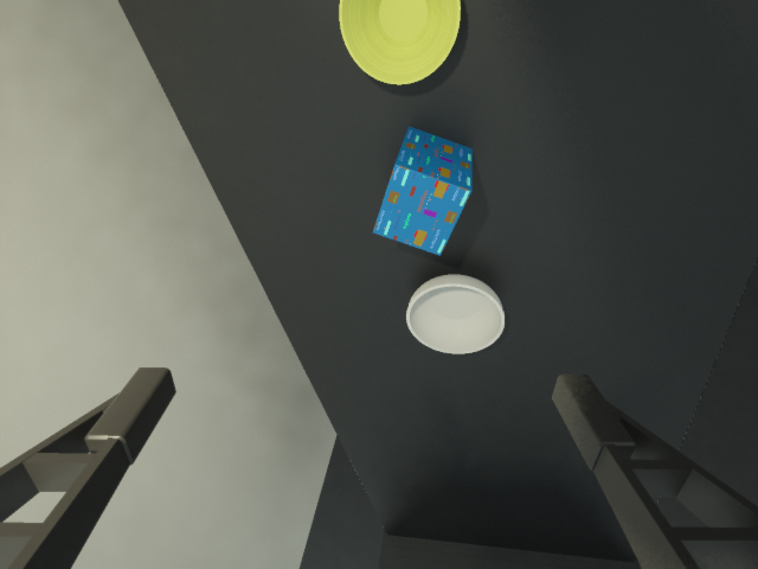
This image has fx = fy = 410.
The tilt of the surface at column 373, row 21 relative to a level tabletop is 45 degrees.
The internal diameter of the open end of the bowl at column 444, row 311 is 11 cm.
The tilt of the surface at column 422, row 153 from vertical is 0 degrees.
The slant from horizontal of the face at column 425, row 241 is 0 degrees.
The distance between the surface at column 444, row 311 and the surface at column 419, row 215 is 23 cm.
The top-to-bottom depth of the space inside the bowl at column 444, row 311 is 4 cm.
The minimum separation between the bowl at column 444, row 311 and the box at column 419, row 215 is 8 cm.
